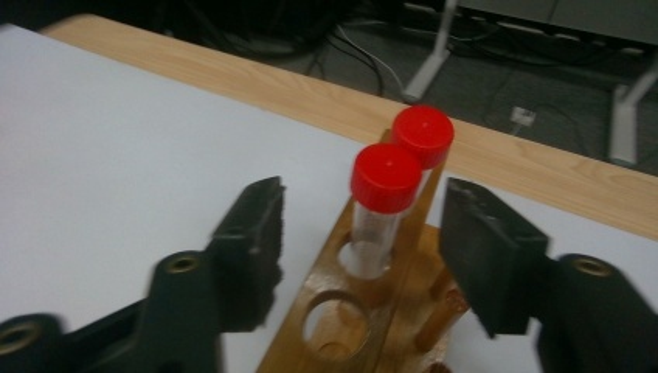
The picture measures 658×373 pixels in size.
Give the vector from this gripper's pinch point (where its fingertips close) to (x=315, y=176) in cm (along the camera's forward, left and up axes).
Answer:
(16.1, 1.9, 1.4)

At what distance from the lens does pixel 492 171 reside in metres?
0.304

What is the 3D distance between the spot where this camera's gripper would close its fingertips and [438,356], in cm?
11.2

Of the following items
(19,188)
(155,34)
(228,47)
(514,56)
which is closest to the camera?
(19,188)

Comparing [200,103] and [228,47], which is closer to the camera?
[200,103]

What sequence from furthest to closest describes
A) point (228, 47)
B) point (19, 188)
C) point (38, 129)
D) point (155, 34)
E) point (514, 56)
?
point (514, 56)
point (228, 47)
point (155, 34)
point (38, 129)
point (19, 188)

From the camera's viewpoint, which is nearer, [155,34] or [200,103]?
[200,103]

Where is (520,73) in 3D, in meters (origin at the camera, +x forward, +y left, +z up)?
(1.494, -0.858, 0.499)

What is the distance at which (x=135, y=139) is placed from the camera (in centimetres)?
30.3

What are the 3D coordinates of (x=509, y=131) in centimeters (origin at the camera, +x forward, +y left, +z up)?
(125.3, -67.7, 20.3)

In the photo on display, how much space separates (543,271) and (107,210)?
0.279 metres

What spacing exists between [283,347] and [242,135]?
8.92 inches

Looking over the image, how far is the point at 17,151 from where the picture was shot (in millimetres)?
293

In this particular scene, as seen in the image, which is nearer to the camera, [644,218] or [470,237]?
[470,237]

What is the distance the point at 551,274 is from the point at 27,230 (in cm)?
31.4

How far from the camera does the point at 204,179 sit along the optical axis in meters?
0.272

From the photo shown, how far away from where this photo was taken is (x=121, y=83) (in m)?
0.360

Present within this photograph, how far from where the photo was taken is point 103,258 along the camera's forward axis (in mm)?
226

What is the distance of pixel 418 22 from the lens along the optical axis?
70.74 inches

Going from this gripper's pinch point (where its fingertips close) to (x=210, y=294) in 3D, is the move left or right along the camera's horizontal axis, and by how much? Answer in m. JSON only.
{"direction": "left", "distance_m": 0.029}

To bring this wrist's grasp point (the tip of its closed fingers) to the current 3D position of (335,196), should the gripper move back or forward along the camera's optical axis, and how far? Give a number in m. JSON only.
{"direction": "forward", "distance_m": 0.148}

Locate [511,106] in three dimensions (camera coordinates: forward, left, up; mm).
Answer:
(1348, -735, 319)

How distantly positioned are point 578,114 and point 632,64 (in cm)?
52.8

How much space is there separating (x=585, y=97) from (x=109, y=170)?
5.599 ft

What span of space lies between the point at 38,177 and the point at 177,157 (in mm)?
111

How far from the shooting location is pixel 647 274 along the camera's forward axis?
219 millimetres

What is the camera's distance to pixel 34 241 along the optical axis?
0.235 m
